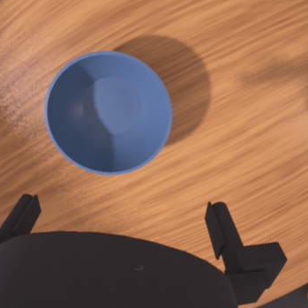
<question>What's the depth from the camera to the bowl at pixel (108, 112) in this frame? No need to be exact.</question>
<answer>23 cm</answer>
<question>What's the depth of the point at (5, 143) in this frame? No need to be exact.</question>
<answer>24 cm</answer>
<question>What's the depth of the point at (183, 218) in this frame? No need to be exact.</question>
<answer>30 cm</answer>
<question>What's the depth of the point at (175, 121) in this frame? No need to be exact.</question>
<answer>24 cm</answer>
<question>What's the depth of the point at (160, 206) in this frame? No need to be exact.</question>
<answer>29 cm</answer>
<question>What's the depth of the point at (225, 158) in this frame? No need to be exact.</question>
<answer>26 cm</answer>
